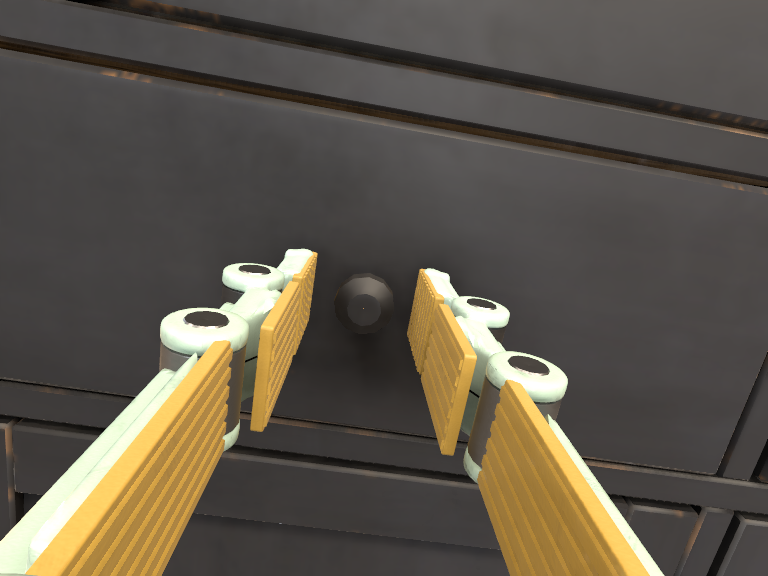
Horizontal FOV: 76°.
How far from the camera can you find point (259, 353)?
0.429ft

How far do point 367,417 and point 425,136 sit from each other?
0.142m

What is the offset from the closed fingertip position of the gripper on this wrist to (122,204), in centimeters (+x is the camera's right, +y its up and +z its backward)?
(-10.9, 4.7, -2.2)

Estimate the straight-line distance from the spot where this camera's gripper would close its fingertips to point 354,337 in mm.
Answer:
46

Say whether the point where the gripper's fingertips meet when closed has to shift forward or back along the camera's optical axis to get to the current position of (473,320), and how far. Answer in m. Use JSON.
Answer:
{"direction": "back", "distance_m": 0.032}

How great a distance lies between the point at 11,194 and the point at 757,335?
0.362 meters

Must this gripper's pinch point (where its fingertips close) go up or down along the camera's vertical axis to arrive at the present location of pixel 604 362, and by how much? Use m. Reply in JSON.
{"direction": "down", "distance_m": 0.028}

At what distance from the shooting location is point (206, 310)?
0.426 ft

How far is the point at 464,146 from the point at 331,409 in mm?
145

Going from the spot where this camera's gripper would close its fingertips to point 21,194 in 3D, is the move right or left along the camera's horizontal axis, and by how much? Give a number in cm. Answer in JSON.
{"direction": "left", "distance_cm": 15.3}

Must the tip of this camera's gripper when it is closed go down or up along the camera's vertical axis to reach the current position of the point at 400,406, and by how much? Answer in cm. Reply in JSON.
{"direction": "down", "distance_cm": 5.1}

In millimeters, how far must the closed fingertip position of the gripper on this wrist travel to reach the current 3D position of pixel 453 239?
61

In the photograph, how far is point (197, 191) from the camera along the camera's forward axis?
221mm

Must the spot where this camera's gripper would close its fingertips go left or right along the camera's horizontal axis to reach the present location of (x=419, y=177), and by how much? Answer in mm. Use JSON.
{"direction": "right", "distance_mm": 24}

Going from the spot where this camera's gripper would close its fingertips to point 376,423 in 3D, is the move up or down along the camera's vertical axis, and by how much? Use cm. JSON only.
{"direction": "down", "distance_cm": 6.1}

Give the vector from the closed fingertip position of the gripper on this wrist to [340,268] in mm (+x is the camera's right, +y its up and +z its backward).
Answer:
(-12, 19, -33)

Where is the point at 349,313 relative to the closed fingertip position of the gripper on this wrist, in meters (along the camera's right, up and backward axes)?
(-0.006, -0.001, -0.006)

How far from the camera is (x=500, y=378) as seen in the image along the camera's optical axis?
12.5cm

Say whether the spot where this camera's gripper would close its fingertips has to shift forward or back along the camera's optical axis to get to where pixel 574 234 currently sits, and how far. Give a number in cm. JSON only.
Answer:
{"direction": "forward", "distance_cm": 3.1}

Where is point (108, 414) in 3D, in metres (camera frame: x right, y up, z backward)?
(-0.142, -0.065, -0.255)
